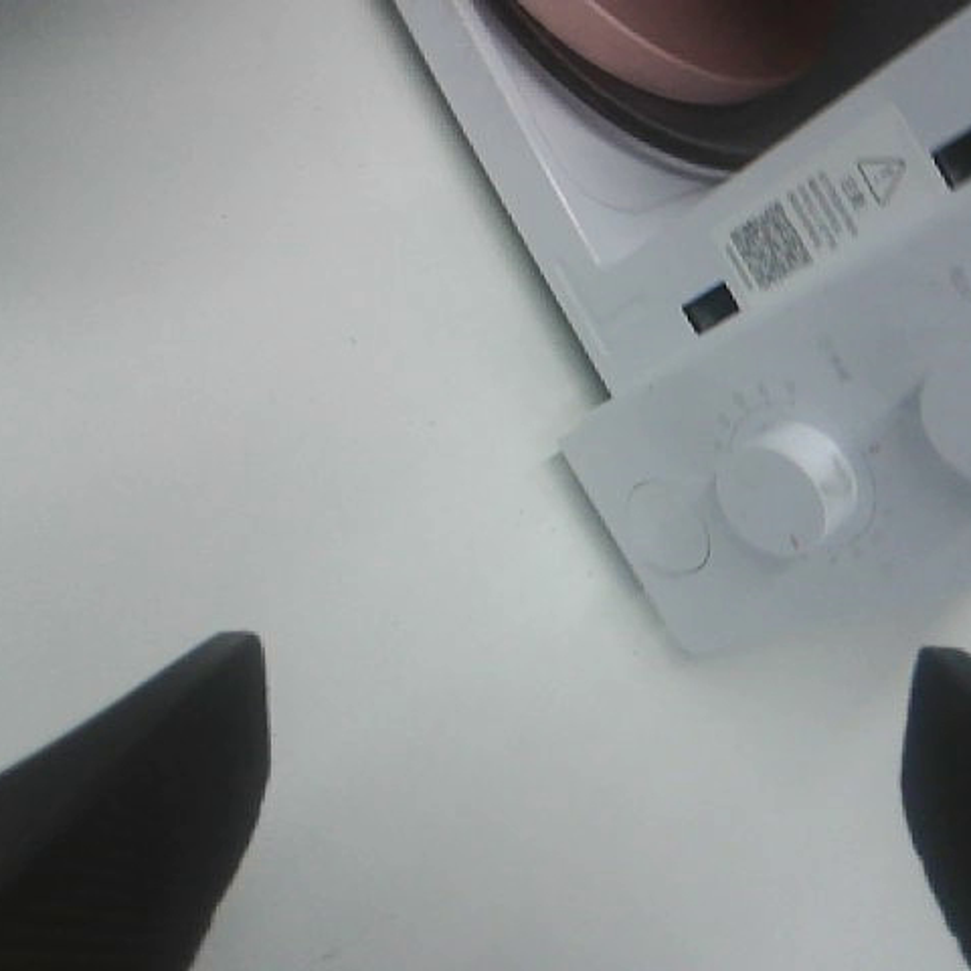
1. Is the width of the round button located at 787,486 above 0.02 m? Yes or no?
Yes.
